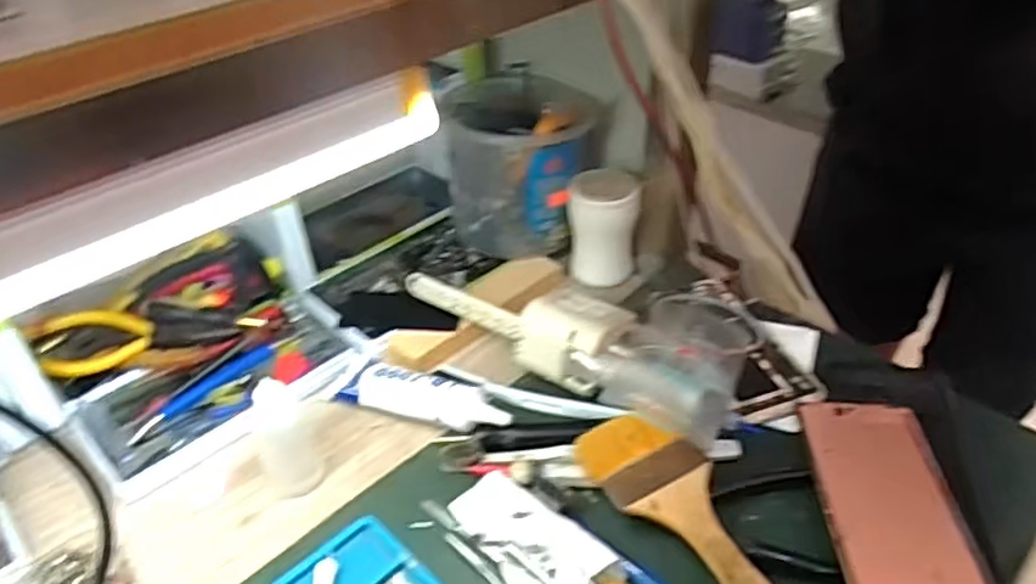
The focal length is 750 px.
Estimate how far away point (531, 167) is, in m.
0.571
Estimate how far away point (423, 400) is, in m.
0.492
